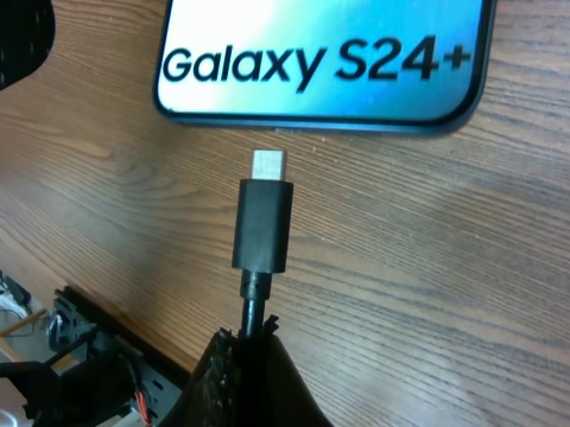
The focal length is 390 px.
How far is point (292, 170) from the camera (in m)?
0.322
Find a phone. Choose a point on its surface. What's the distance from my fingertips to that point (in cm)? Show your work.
Where the fingertips would meet: at (255, 353), depth ≈ 9.5 cm
Phone: at (287, 64), depth ≈ 8.6 cm
Forward = object depth - fingertip depth = 8.6 - 9.5 = -0.9 cm
Right of the fingertips ≈ 0.7 cm
Down from the fingertips ≈ -6.8 cm
Total distance = sqrt(forward^2 + right^2 + down^2) = sqrt((-0.9)^2 + 0.7^2 + (-6.8)^2) = 6.9 cm
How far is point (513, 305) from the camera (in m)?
0.253
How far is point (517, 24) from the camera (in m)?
0.230
